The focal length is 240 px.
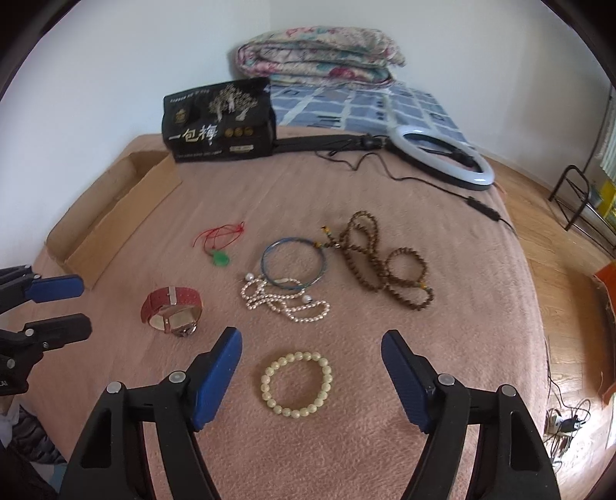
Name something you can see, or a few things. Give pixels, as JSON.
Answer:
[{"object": "cream bead bracelet", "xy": [297, 385]}]

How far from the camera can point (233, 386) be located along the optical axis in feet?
0.588

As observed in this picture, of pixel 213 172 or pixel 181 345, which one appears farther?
pixel 213 172

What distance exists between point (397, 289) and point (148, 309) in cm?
24.1

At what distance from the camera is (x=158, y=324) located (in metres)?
0.192

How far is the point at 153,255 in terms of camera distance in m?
0.264

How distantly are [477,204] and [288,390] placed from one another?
0.397 meters

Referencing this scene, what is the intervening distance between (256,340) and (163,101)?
1.606ft

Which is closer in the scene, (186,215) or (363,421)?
(363,421)

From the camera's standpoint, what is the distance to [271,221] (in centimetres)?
29.4

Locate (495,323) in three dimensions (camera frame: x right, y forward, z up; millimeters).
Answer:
(214, 205, -66)

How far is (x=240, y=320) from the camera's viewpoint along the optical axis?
21.6 cm

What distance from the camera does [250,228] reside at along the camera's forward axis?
0.287 metres

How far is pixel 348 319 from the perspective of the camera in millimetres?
217

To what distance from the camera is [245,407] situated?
169 millimetres

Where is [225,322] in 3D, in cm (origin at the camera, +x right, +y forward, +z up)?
(-8.2, 21.4, -5.4)

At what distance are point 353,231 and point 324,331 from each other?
0.131 metres
